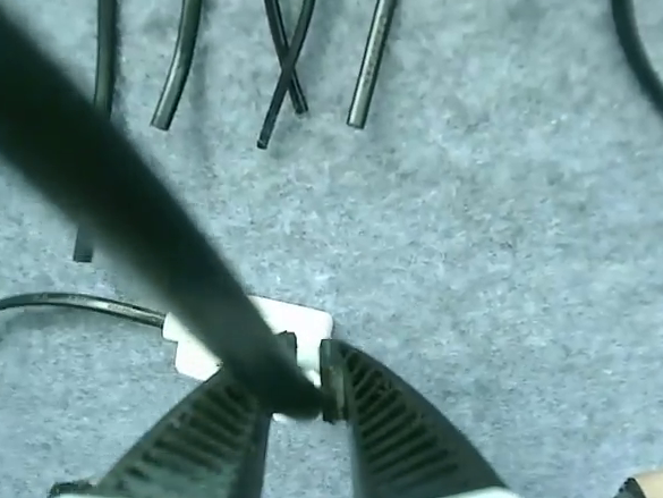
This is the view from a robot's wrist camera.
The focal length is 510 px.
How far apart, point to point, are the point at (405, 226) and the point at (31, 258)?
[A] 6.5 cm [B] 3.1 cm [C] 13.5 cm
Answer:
[C] 13.5 cm
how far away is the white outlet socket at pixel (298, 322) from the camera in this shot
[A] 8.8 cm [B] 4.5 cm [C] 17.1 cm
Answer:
[C] 17.1 cm
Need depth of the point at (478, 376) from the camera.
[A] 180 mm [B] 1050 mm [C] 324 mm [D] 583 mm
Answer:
[A] 180 mm
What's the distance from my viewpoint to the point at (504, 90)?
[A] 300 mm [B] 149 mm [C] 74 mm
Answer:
[B] 149 mm
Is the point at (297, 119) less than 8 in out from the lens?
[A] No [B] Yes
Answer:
[B] Yes
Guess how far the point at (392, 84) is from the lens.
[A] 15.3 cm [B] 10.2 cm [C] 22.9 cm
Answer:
[A] 15.3 cm
